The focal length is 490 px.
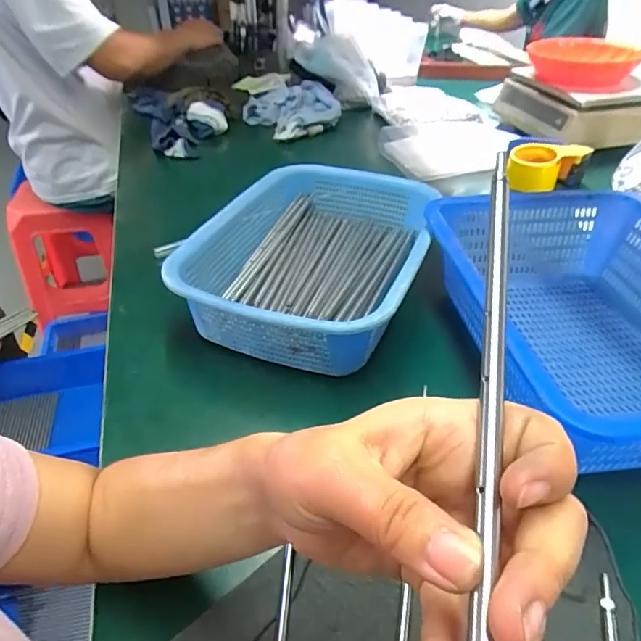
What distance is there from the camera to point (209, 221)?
544 millimetres

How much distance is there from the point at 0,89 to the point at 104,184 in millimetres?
264

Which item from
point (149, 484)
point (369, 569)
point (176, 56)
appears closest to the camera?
point (369, 569)

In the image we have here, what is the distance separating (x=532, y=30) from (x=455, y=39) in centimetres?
23.4

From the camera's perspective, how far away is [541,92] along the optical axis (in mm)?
916

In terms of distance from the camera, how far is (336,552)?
0.631 feet

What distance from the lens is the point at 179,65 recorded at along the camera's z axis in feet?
3.597

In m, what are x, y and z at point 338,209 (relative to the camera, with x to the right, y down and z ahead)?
(0.026, -0.157, 0.694)

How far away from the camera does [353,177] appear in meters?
0.673

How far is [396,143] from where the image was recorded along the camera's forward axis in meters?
0.953

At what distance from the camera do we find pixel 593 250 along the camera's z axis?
1.996 ft

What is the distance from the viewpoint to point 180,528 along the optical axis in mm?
258

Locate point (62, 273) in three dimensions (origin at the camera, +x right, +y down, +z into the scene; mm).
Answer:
(-838, -152, 1588)

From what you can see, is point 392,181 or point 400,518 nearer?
point 400,518

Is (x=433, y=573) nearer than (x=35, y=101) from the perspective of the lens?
Yes

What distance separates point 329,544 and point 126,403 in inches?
12.81

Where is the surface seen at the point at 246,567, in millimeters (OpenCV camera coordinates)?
(-54, 178, 352)

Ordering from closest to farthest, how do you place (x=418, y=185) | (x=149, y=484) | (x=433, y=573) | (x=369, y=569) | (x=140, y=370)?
(x=433, y=573) → (x=369, y=569) → (x=149, y=484) → (x=140, y=370) → (x=418, y=185)

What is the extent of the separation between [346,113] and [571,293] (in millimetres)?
720

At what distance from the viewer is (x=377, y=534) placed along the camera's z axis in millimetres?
148

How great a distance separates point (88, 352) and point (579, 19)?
5.283 ft

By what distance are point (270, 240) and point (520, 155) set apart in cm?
49.6

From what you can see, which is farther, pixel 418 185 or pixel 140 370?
pixel 418 185
